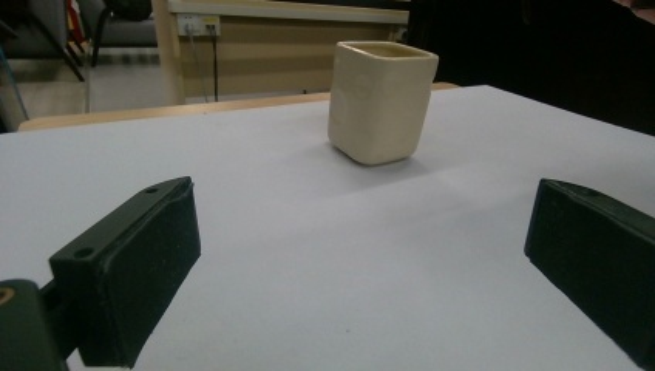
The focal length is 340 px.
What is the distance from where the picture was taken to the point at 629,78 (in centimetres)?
71.4

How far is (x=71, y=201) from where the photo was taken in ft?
0.808

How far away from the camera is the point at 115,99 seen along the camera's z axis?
2469mm

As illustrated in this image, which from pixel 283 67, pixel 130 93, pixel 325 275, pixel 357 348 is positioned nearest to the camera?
pixel 357 348

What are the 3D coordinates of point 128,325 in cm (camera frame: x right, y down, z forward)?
(-3.8, 2.7, 6.3)

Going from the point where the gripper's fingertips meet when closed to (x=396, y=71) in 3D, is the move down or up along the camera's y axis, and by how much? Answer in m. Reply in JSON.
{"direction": "up", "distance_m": 0.104}

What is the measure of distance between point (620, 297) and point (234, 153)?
1.033ft

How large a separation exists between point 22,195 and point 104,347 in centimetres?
26.3

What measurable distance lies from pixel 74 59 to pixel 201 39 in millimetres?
2625

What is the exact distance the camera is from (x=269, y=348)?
0.162 metres

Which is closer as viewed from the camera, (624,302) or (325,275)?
(624,302)

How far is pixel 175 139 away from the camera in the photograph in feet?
1.160

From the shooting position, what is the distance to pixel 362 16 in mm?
1716

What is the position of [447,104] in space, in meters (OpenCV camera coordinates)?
(0.204, -0.135, 0.562)

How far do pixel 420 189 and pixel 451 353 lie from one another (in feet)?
0.536

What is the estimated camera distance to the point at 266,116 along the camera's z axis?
0.436m

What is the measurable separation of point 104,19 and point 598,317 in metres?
4.115

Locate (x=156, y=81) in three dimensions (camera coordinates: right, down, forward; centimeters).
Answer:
(-150.6, -92.2, 296.2)

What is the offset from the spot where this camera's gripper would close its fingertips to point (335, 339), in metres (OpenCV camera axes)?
(-0.006, 0.072, 0.057)

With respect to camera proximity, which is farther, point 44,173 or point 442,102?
point 442,102

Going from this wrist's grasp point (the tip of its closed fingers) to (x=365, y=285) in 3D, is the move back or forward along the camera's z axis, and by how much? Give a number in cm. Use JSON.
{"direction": "forward", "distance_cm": 9.0}

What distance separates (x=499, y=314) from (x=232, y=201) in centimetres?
19.9

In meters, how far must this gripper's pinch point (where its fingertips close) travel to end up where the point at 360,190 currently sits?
0.186

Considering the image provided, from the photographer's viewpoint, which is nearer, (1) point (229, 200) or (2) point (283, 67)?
(1) point (229, 200)

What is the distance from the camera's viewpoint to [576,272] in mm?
77

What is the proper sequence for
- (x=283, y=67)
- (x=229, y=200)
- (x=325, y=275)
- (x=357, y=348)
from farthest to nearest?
1. (x=283, y=67)
2. (x=229, y=200)
3. (x=325, y=275)
4. (x=357, y=348)

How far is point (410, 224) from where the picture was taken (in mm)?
260
